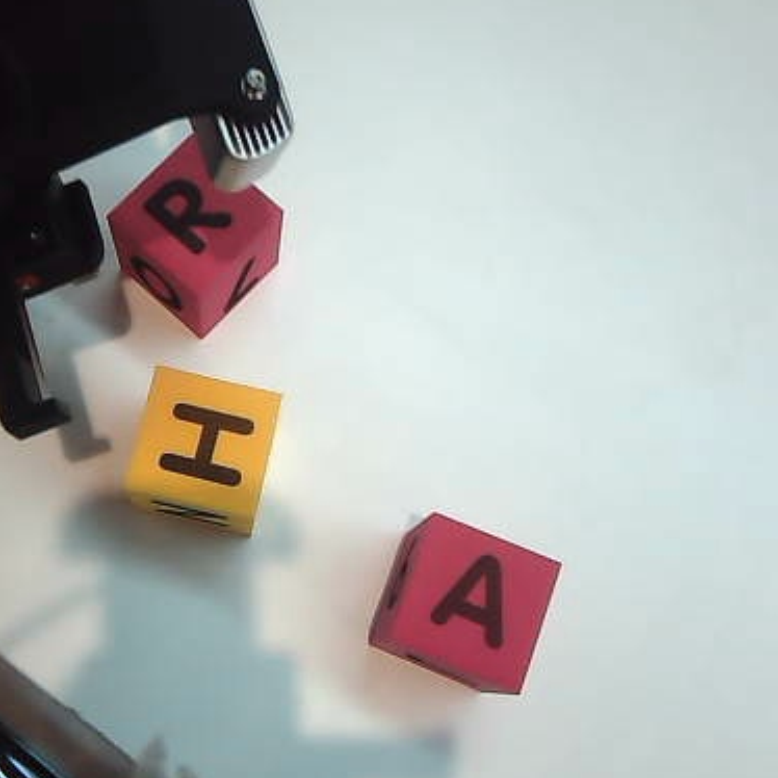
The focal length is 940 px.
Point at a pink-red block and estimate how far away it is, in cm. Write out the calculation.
Position in the image: (198, 242)
Endpoints: (143, 181), (250, 288)
Span in the image = √((250 - 143)² + (288 - 181)²) = 151 px
Actual span ≈ 6.4 cm
Distance = focal length · actual span / span in the image = 940 · 6.4 / 151 = 39.8 cm
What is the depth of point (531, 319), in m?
0.426
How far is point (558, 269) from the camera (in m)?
0.432
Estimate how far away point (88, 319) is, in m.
0.417
